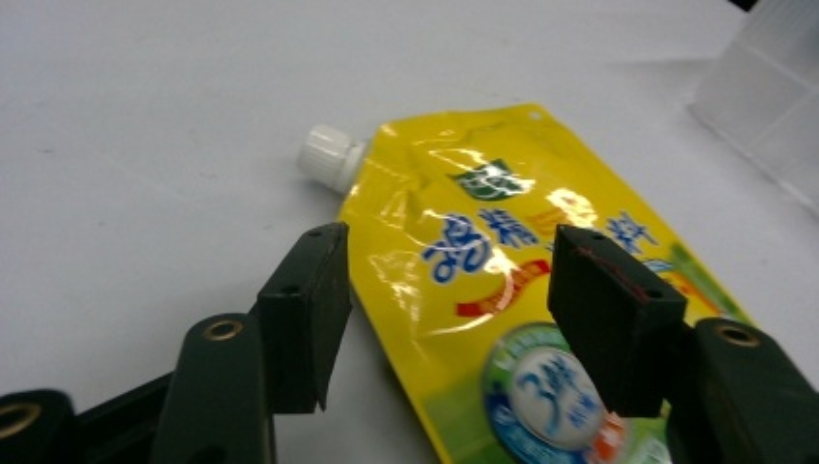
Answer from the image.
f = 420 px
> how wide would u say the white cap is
21 millimetres
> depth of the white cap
155 millimetres
